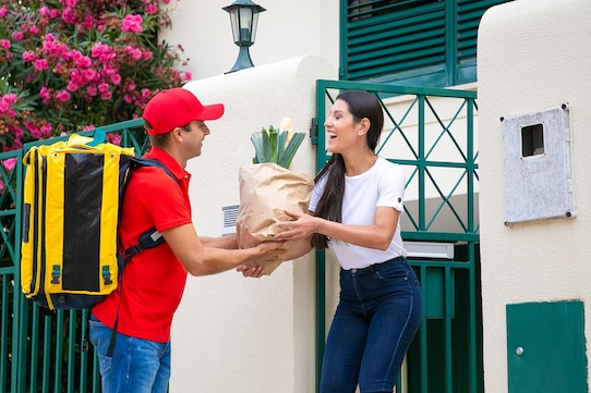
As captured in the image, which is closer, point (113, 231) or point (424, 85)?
point (113, 231)

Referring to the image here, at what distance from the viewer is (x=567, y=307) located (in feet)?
15.4

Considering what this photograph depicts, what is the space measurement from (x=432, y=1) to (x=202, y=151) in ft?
8.15

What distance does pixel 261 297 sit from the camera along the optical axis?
5.92 meters

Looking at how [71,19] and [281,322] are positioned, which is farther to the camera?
[71,19]

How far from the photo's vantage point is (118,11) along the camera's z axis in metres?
9.53

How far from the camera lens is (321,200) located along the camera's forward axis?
536 centimetres

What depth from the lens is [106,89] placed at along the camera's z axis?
9.21 meters

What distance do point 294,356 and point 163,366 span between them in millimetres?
1006

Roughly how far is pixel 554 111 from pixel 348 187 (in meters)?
0.98

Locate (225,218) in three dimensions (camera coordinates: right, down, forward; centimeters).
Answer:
(-34, 11, 605)

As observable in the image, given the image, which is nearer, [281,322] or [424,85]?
[281,322]

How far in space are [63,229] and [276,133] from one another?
1.19 metres

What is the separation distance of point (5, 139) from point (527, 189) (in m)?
5.22

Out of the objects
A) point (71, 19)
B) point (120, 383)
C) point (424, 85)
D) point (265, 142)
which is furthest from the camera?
point (71, 19)

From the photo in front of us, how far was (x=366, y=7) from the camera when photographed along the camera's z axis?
848cm

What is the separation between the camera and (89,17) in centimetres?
957

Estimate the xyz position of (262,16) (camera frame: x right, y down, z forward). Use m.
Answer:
(-0.24, -1.29, 8.92)

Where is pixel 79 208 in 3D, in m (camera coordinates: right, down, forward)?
(-0.84, 0.05, 4.79)

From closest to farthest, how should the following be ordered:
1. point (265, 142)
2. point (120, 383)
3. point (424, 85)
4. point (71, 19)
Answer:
1. point (120, 383)
2. point (265, 142)
3. point (424, 85)
4. point (71, 19)

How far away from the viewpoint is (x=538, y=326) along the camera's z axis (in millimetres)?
4800

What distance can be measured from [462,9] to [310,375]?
10.2 ft

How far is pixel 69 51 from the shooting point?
30.2 ft
